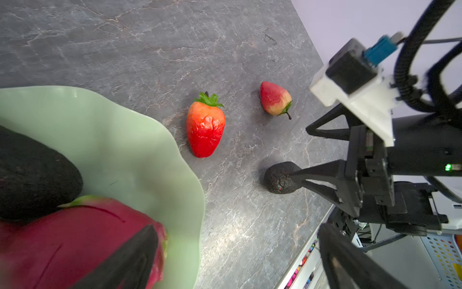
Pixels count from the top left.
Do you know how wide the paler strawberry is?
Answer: Approx. 6.1cm
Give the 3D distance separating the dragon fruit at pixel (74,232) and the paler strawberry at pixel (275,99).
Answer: Approx. 30.7cm
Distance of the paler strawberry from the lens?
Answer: Approx. 31.3cm
